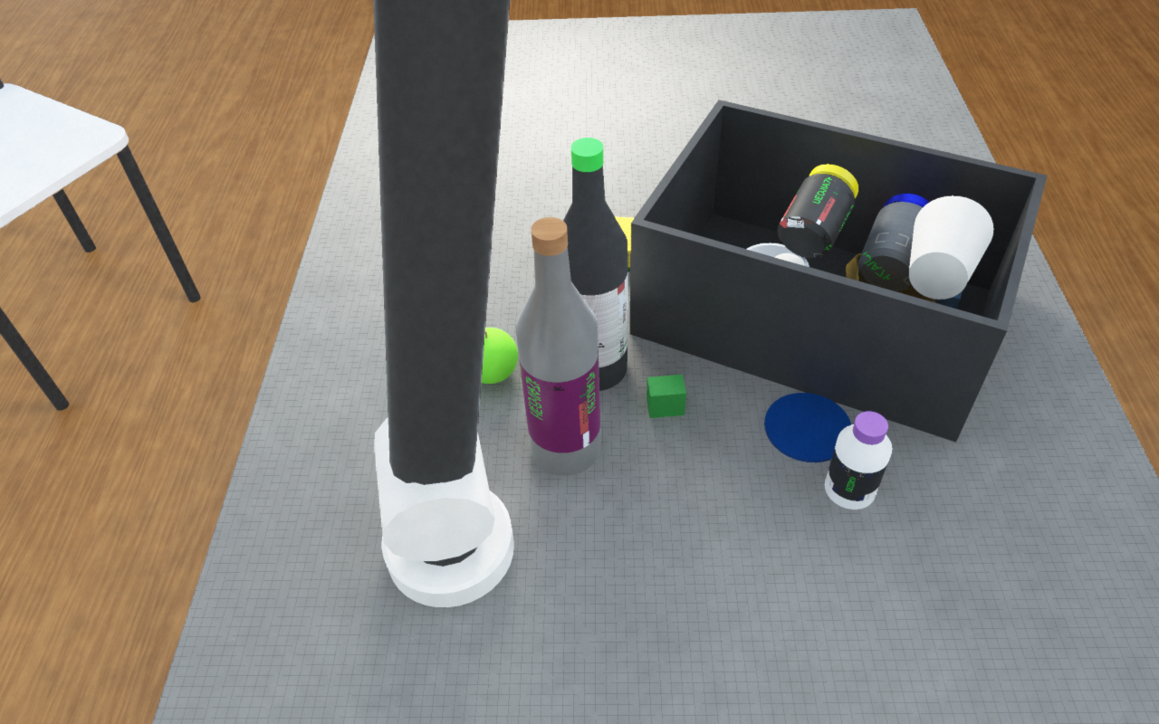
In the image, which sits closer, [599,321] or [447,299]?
[447,299]

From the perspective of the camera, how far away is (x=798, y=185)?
112.2cm

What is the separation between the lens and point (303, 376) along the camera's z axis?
104.7cm

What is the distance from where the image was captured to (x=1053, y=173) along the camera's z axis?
236.1 cm

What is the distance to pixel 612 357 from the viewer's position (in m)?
0.98

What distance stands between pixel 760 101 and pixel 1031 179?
0.52m

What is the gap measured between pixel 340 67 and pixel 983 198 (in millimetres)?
2327

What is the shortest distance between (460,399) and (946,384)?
1.679 feet

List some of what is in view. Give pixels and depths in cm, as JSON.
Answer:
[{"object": "bottle", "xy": [559, 360], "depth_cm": 80.7}, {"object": "jar", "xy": [891, 243], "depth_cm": 97.2}]

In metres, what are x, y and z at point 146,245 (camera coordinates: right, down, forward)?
(-1.107, -0.297, 2.292)

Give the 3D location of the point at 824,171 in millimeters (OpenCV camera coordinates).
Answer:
(270, -210, 989)

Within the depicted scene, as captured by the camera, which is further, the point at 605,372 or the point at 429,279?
the point at 605,372

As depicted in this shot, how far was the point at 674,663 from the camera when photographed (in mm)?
800

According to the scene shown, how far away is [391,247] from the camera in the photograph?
0.58 meters

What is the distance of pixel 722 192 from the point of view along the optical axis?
118.4cm

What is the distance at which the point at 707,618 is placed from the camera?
2.716ft

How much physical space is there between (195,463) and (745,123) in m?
1.32

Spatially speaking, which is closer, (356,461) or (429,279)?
(429,279)
